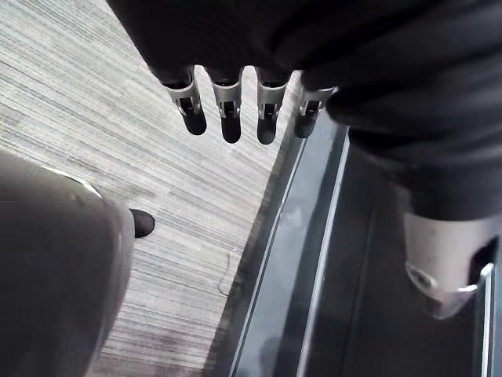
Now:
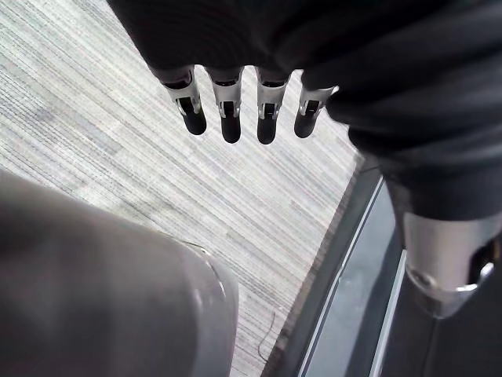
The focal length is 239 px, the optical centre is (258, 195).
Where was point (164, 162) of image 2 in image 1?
[80, 127]
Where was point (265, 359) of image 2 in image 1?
[226, 294]
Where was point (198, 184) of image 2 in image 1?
[127, 145]
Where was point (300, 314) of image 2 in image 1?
[254, 251]
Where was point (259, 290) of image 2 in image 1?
[212, 239]
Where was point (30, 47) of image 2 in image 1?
out of view
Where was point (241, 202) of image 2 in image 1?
[178, 158]
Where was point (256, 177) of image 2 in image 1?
hidden
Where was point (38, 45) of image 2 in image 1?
out of view
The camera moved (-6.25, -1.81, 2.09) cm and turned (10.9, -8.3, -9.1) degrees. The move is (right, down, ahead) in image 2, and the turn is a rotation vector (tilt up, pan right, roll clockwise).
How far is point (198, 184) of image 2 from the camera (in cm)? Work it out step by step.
In image 1: (127, 145)
Lens distortion: small
With the camera's turn undone = (127, 145) rotated by (-10.9, 8.3, 9.1) degrees = (177, 177)
Parallax in x = 177 - 198 = -21 px
Pixels from centre = 177 - 258 = -81 px
Depth = (focal length · move right - pixels from centre · move ahead) / parallax = (239 · (-6.25) - (-81) · 2.09) / (-21) = (-1493.75 - (-169.29)) / (-21) = -1324.46 / (-21) = 63.1 cm
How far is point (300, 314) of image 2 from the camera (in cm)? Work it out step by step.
In image 1: (254, 251)
Lens distortion: small
With the camera's turn undone = (254, 251) rotated by (-10.9, 8.3, 9.1) degrees = (276, 304)
Parallax in x = 276 - 300 = -24 px
Pixels from centre = 276 - 258 = 18 px
Depth = (focal length · move right - pixels from centre · move ahead) / parallax = (239 · (-6.25) - 18 · 2.09) / (-24) = (-1493.75 - 37.62) / (-24) = -1531.37 / (-24) = 63.8 cm
